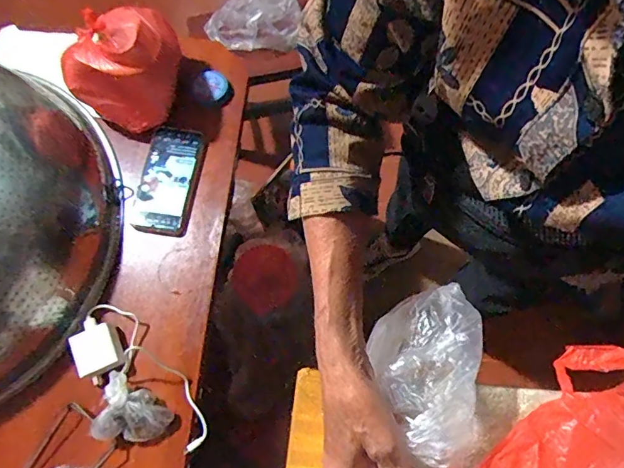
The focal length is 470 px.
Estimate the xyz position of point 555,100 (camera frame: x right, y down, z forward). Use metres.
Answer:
(0.127, -0.069, 0.240)

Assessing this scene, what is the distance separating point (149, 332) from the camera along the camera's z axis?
2.125 feet

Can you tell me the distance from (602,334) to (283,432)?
758 millimetres

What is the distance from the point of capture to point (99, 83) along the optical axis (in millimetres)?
677

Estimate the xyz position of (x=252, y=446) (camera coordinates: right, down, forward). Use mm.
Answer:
(-139, 499, 1086)

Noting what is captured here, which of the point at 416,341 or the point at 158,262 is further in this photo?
the point at 158,262

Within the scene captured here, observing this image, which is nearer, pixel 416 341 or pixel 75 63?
pixel 416 341

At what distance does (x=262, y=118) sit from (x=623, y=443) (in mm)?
1219

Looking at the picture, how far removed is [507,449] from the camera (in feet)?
1.227

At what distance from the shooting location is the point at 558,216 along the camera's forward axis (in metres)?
0.292

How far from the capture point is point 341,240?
368 millimetres

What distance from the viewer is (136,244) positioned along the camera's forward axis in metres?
0.684

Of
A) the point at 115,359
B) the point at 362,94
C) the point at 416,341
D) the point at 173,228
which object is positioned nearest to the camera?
the point at 362,94

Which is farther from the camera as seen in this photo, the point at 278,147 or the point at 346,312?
the point at 278,147

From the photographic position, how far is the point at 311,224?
371 millimetres

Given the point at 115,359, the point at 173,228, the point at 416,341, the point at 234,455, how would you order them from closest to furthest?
the point at 416,341, the point at 115,359, the point at 173,228, the point at 234,455

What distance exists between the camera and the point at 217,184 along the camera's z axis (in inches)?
28.29

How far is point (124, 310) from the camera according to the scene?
0.655m

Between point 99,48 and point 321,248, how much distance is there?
48.1 cm

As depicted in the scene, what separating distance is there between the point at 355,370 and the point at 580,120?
219 millimetres

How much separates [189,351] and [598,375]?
0.489 metres

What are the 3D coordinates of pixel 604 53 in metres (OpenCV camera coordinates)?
(0.121, -0.074, 0.189)

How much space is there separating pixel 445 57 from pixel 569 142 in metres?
0.088
